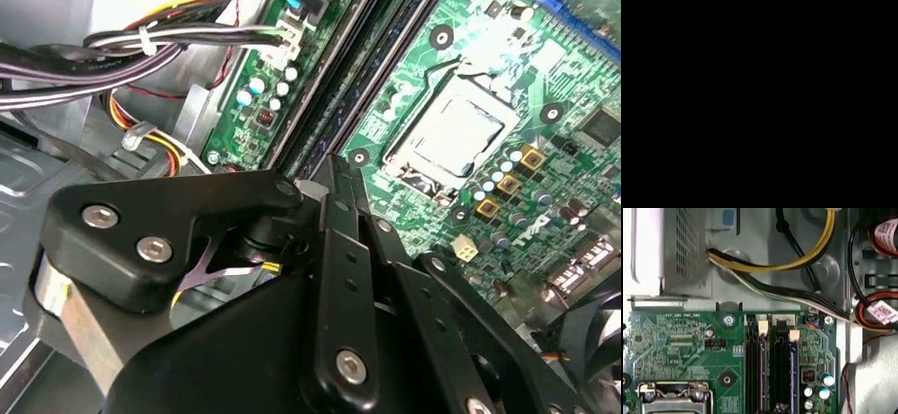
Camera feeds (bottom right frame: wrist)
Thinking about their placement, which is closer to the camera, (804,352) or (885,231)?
(885,231)

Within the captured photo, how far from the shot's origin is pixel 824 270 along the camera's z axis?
0.24m

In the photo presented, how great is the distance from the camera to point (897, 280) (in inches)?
9.40

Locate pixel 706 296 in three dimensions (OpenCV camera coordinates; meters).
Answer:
(-0.035, -0.009, 0.201)

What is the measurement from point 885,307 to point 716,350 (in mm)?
121

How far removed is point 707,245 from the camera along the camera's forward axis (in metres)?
0.21

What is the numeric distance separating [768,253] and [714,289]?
0.163 feet

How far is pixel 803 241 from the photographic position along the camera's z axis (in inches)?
9.43

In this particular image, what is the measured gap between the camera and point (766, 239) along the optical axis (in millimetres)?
237

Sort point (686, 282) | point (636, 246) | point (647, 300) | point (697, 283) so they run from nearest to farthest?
point (636, 246) → point (686, 282) → point (697, 283) → point (647, 300)

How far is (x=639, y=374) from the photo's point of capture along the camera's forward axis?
0.731 ft

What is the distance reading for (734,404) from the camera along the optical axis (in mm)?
228

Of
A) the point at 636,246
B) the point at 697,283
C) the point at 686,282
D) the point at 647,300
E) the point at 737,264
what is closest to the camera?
the point at 636,246

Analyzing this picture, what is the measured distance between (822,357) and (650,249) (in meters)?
0.17

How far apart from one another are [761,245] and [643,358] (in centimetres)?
12.0

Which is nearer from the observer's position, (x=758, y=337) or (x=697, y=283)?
(x=697, y=283)

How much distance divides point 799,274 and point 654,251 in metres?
0.17

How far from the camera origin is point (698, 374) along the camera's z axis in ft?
0.74

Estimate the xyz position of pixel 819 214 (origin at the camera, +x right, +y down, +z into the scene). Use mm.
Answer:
(45, -75, 240)

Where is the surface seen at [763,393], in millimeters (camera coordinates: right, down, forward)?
(2, 58, 222)

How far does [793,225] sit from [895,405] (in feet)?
0.54

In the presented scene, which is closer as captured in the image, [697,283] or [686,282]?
[686,282]

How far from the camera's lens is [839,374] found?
243 millimetres
